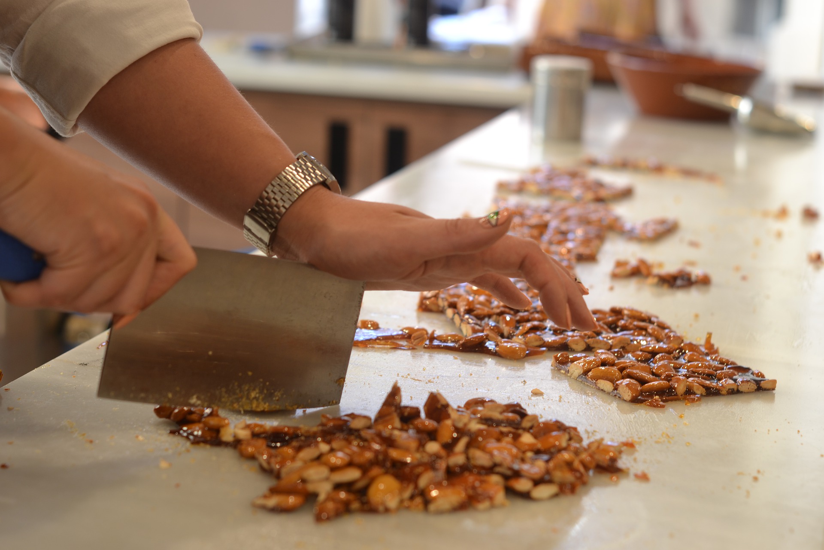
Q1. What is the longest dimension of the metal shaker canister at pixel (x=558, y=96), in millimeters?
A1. 120

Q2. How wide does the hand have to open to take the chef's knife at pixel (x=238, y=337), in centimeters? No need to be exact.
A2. 10

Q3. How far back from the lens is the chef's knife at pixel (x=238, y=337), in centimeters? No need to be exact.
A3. 78

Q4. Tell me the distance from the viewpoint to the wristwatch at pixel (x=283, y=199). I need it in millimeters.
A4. 818

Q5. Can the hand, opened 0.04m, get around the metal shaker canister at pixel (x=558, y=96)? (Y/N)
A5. N

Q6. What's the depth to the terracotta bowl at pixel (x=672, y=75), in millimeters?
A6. 1931

